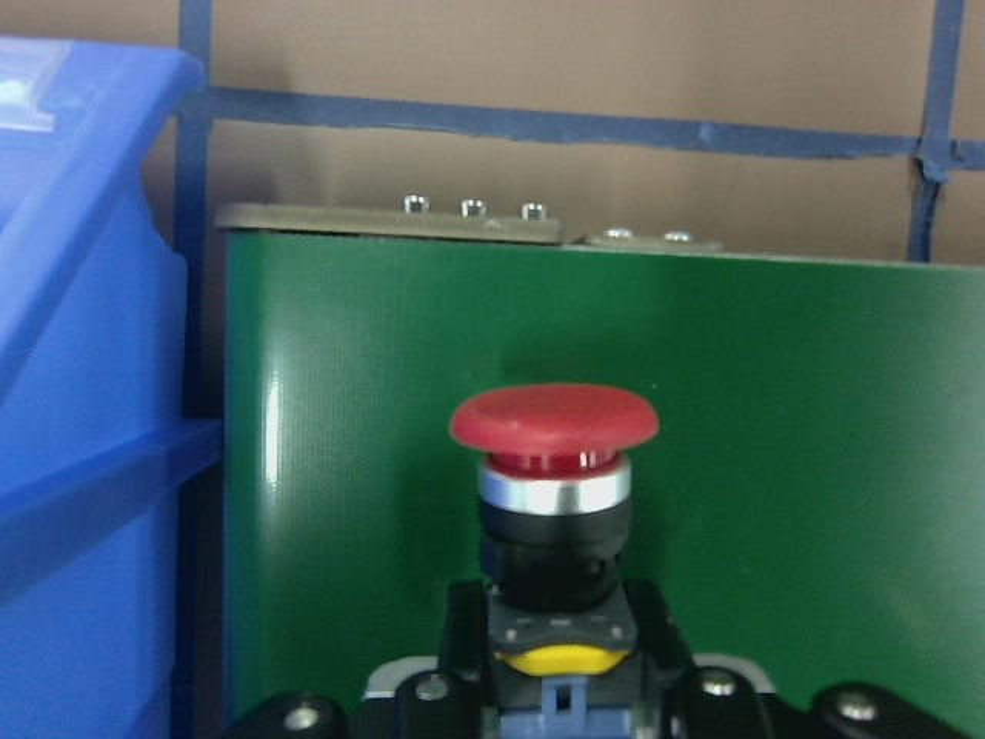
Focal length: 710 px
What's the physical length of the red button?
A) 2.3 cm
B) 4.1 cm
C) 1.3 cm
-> B)
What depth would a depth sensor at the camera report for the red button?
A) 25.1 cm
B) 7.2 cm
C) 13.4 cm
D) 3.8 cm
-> C)
